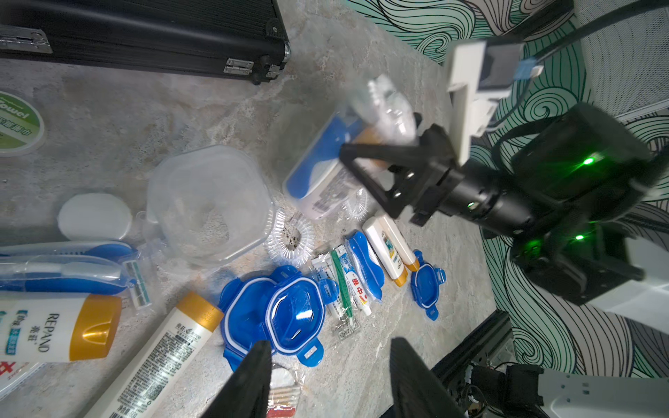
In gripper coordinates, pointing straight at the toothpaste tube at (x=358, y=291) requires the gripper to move down.
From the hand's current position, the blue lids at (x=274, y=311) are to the left.
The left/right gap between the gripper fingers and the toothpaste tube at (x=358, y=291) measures 0.044 m right.
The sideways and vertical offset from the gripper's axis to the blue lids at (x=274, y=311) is 0.065 m left and 0.134 m down.
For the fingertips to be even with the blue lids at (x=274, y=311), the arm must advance 0.136 m.
